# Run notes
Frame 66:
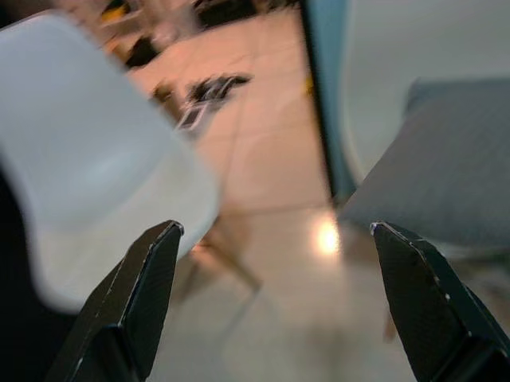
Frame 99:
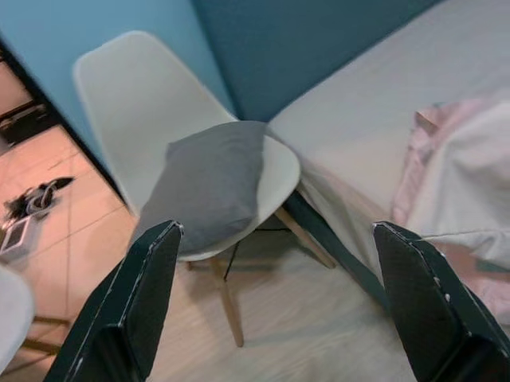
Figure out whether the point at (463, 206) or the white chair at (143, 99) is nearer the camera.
The point at (463, 206).

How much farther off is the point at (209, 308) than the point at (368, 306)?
6.9 inches.

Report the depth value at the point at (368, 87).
33.5 inches.

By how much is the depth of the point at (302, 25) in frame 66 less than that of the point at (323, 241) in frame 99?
9.2 inches.

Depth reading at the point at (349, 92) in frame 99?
34.3 inches.

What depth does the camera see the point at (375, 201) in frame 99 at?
22.9 inches.

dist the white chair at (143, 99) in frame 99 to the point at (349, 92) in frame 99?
21.3 inches.

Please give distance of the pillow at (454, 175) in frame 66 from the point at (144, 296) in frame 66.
18.0 inches.

